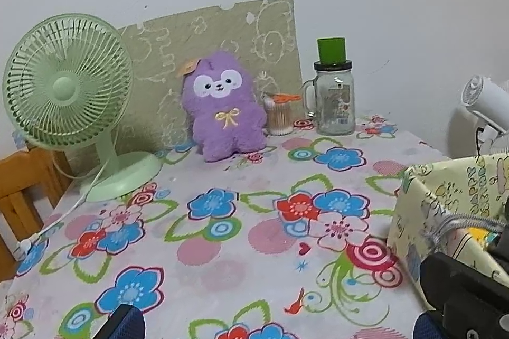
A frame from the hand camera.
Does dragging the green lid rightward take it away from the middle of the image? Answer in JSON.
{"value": "yes"}
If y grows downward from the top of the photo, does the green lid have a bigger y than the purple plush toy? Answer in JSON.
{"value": "no"}
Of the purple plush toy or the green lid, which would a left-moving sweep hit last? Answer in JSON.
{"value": "the purple plush toy"}
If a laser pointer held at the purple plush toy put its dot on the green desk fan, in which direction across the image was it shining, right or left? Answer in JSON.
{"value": "left"}
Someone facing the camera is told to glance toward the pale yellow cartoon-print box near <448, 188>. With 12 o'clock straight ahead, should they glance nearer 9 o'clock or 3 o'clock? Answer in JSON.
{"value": "9 o'clock"}
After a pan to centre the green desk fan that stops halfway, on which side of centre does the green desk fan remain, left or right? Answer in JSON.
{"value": "left"}
